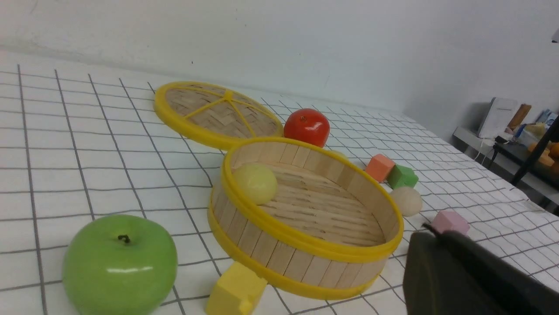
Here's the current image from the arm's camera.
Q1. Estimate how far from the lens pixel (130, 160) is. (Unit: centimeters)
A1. The camera is 47.4 centimeters from pixel (130, 160).

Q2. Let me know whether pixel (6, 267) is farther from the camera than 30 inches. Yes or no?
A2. No

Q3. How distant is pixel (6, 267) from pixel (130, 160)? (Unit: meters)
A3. I'd say 0.195 meters.

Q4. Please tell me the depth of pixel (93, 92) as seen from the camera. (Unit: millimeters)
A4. Maybe 581 millimeters.

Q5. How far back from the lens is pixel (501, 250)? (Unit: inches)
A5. It's 24.7 inches away.

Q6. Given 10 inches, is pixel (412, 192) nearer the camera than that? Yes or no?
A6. No

